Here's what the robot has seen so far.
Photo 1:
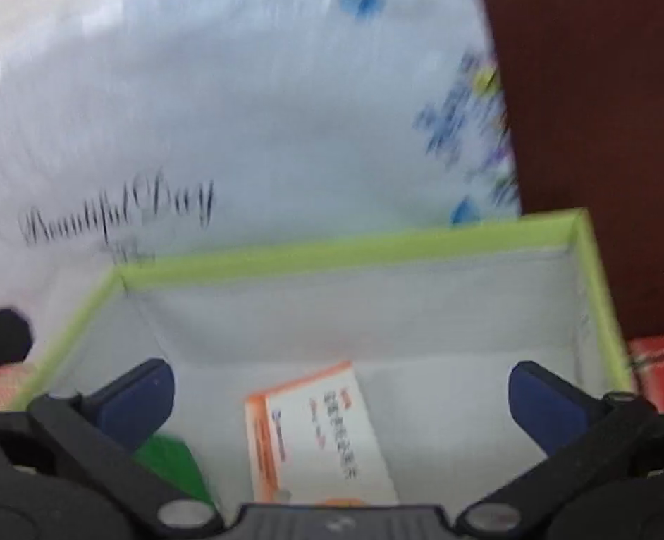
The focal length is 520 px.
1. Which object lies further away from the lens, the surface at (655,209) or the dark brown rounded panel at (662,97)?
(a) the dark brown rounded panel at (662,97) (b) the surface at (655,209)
(b) the surface at (655,209)
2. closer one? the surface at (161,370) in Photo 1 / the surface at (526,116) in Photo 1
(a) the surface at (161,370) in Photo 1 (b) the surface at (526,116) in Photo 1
(a) the surface at (161,370) in Photo 1
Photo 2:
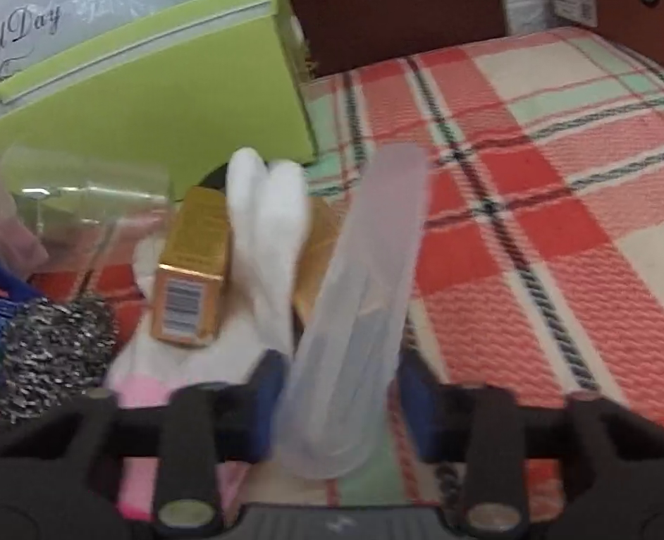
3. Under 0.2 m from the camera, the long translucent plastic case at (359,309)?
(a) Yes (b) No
(a) Yes
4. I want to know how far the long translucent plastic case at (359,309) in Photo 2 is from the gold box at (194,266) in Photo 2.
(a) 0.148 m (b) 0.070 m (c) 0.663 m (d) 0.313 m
(b) 0.070 m
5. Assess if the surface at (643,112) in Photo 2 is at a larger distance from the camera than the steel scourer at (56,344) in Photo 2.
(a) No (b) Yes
(b) Yes
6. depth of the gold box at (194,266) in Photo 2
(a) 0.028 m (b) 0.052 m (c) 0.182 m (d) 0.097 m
(c) 0.182 m
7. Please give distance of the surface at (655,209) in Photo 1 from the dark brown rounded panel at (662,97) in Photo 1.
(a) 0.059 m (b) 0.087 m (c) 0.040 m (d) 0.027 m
(a) 0.059 m
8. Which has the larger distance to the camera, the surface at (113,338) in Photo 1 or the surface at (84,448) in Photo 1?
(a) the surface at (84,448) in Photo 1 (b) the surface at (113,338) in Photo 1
(b) the surface at (113,338) in Photo 1
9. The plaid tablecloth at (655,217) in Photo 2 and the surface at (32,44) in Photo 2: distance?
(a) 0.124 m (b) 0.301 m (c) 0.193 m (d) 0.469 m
(d) 0.469 m
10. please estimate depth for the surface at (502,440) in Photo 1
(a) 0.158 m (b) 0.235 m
(b) 0.235 m
